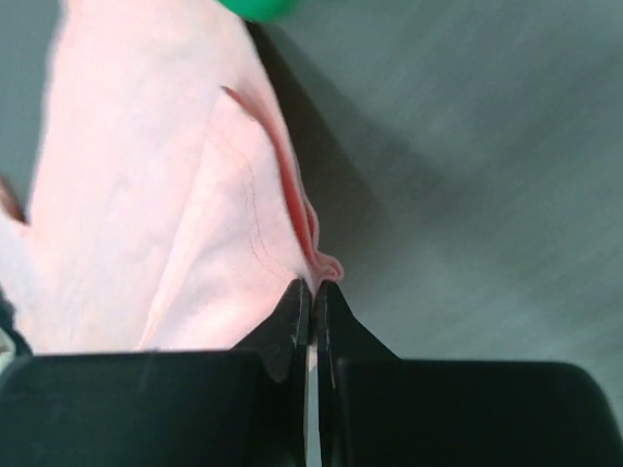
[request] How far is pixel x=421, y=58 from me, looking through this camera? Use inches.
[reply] 7.2
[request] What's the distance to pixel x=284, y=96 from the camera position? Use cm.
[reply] 23.3
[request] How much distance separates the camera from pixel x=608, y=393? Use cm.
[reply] 17.3
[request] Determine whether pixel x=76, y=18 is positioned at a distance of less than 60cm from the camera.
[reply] Yep.
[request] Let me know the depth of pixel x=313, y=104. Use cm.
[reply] 22.3
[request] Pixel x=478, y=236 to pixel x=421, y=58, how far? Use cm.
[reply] 8.2
